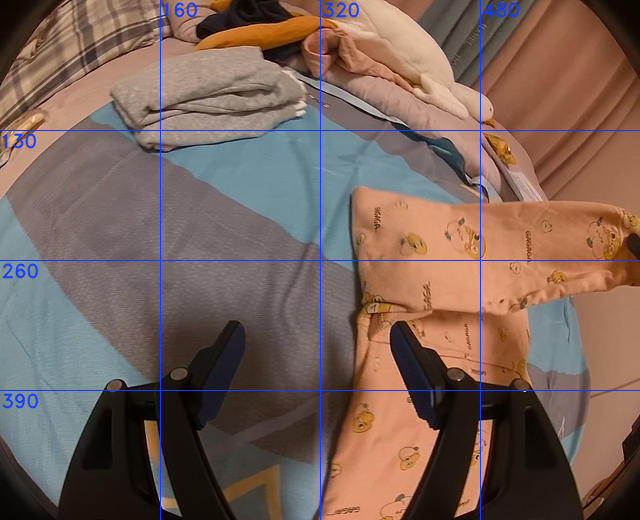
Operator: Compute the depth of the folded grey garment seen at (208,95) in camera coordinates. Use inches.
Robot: ~8.5 inches
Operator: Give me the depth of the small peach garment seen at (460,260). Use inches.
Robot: ~7.5 inches
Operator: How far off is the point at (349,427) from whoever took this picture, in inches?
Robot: ~5.7 inches
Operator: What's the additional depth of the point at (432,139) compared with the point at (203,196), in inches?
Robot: ~9.1 inches
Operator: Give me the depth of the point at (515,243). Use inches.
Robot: ~6.6 inches
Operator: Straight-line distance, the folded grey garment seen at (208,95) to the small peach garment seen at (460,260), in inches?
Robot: ~12.5 inches
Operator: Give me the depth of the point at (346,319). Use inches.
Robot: ~7.7 inches
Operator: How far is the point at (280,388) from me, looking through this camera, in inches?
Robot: ~5.9 inches
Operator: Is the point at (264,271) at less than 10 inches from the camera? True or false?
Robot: True
